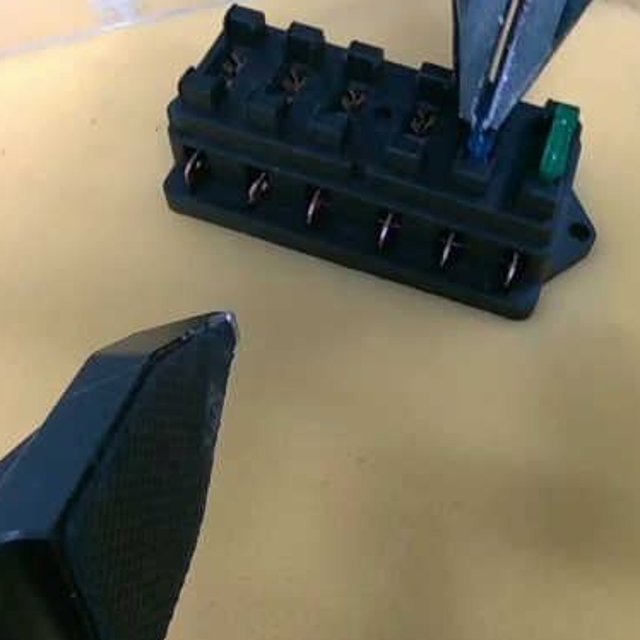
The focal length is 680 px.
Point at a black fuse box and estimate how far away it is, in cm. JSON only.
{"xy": [320, 149], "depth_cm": 14.2}
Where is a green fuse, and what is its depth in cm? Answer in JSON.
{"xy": [557, 153], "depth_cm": 13.4}
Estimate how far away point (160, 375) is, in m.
0.074
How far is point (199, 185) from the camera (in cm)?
15.7
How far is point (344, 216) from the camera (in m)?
0.151
